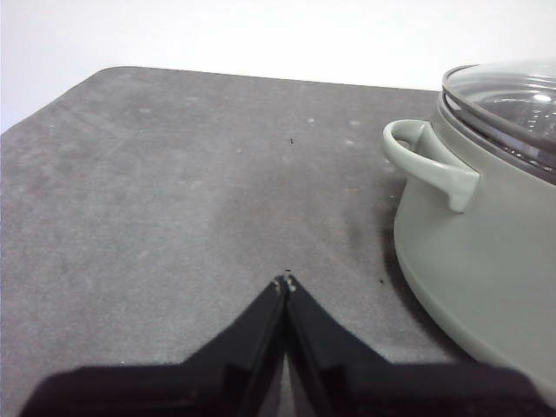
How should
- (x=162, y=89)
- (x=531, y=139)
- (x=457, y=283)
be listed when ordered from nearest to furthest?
(x=531, y=139) → (x=457, y=283) → (x=162, y=89)

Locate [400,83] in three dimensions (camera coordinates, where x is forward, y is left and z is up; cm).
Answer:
(73.7, -21.6, 23.3)

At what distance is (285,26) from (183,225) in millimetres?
481

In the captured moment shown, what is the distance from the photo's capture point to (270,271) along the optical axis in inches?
12.13

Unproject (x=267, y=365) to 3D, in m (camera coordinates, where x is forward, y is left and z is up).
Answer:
(0.092, 0.004, -0.037)

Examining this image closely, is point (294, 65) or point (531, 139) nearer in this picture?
point (531, 139)

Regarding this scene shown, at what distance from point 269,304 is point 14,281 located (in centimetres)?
25.4

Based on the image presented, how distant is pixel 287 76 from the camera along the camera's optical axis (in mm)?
733

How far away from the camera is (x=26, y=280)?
280 millimetres

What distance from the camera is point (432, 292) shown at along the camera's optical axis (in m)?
0.25

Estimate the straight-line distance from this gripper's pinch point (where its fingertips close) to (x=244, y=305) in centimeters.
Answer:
15.3

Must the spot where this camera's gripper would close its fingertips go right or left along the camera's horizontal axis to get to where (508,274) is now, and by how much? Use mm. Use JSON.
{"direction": "right", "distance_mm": 112}

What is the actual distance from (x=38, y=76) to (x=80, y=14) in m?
0.15

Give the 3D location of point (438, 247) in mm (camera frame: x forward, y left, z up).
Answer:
(237, -92, -23)

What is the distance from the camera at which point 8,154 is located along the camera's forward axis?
42.8cm

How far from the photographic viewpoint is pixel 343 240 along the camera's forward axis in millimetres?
348

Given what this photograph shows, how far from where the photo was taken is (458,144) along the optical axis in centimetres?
22.0

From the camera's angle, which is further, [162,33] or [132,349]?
[162,33]

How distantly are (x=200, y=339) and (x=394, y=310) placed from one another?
137 mm

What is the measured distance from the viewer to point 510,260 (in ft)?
0.64

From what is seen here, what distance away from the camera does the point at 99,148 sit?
1.496 ft

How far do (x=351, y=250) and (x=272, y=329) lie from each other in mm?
246

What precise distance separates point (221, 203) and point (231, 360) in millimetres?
307

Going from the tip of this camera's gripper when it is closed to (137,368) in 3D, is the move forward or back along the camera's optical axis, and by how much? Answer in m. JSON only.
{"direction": "back", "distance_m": 0.075}

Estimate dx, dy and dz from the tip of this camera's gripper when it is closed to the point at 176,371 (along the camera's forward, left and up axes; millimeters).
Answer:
(-76, 15, 4)

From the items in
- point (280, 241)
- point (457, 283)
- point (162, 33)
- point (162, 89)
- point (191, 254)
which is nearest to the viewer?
point (457, 283)

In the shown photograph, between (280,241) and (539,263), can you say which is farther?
(280,241)
